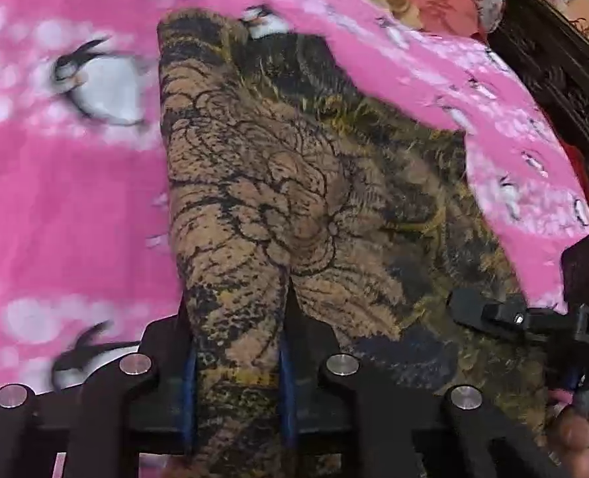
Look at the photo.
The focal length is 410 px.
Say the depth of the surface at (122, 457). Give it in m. 0.058 m
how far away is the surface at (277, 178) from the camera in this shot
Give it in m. 0.135 m
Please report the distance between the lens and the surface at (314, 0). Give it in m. 0.279 m
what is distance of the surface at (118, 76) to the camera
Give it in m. 0.175 m
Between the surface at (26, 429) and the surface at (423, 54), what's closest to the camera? the surface at (26, 429)
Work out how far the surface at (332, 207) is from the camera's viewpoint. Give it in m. 0.164 m
